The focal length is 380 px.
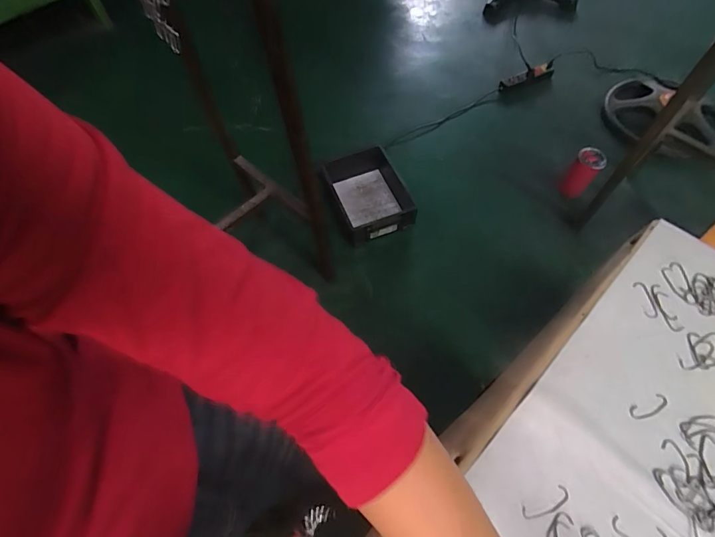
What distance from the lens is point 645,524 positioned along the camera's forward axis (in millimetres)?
299

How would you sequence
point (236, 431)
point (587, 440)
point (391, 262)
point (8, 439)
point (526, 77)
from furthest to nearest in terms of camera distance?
point (526, 77), point (391, 262), point (236, 431), point (587, 440), point (8, 439)

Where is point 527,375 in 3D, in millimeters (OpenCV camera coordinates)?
(160, 101, 362)

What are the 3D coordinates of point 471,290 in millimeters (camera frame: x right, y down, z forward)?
(421, 82, 1421)

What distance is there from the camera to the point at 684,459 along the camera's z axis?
1.050ft

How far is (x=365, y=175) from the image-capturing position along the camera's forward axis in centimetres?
160.4

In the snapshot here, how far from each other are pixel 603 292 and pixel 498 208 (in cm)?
128.1

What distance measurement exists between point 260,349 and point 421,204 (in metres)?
1.399

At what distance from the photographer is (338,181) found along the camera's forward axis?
5.300 ft

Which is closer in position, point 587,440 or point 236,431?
point 587,440

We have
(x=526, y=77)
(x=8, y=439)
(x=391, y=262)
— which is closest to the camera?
(x=8, y=439)

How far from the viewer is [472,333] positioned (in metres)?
1.333

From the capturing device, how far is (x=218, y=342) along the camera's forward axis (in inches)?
6.94

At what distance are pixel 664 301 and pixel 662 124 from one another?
97.8 cm

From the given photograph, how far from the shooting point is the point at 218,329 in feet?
0.569

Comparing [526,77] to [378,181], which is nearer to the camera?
[378,181]

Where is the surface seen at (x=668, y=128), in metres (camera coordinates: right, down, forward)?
(1.009, -0.454, 1.249)

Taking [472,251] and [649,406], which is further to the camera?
[472,251]

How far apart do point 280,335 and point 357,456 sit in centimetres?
8.0

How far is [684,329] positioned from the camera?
1.235 ft

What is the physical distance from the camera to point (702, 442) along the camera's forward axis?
0.326 metres

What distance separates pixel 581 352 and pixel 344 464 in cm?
27.0

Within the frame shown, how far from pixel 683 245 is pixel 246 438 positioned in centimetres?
50.9
